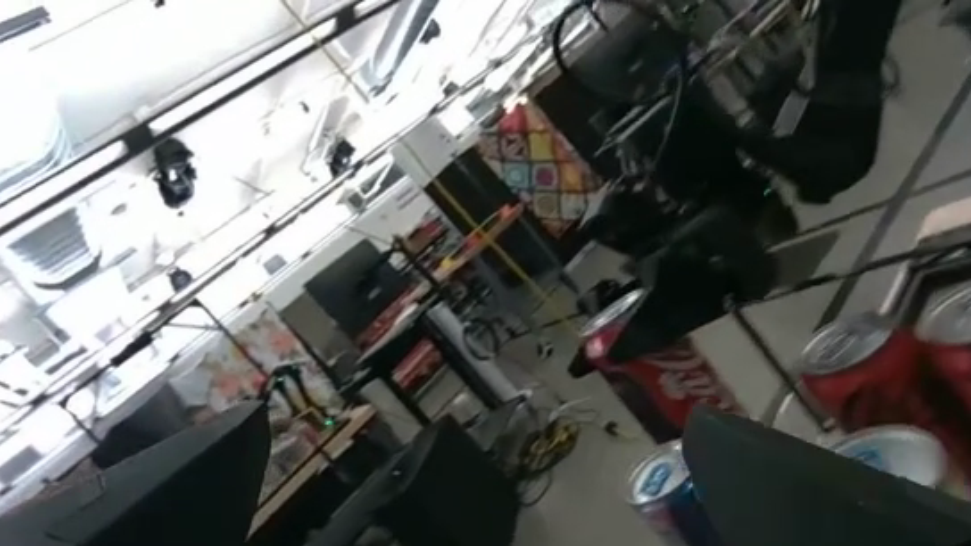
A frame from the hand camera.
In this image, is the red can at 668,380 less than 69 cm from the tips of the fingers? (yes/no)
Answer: Yes
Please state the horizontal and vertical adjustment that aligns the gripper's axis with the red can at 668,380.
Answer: 15.2 cm to the right, 11.2 cm down
